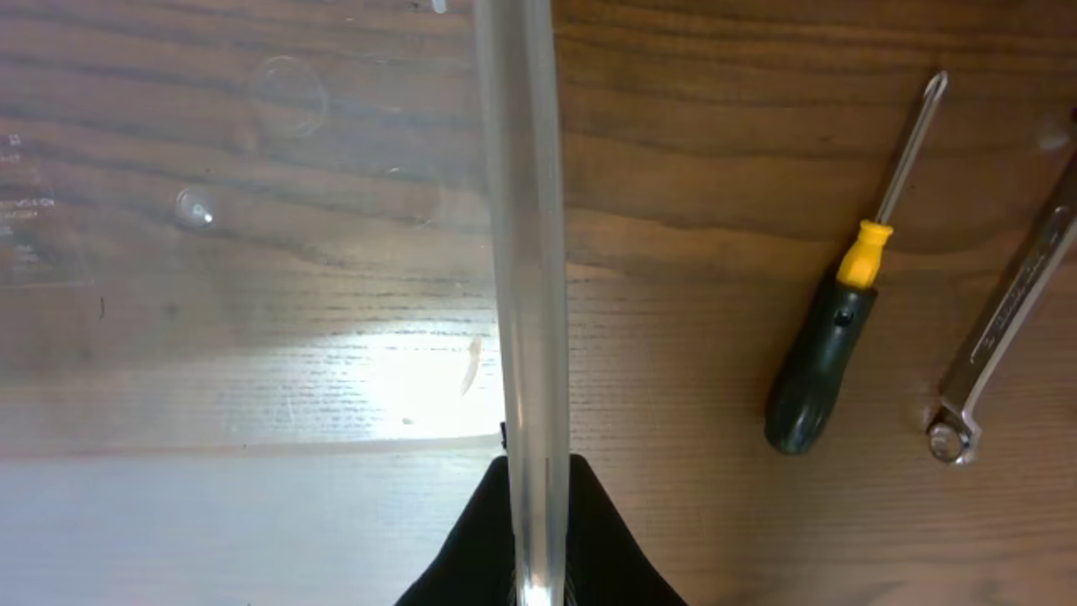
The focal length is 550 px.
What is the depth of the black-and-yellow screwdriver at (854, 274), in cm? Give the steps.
Physical size ≈ 14.7 cm
Opposite edges: (780, 449), (942, 72)
Size in pixels = sqrt((942 - 780)^2 + (449 - 72)^2) = 410 px
Distance = focal length * physical size / size in pixels = 550 * 14.7 / 410 = 19.7 cm
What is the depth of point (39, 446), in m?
0.216
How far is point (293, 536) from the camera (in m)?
0.249
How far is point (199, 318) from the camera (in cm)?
19.6
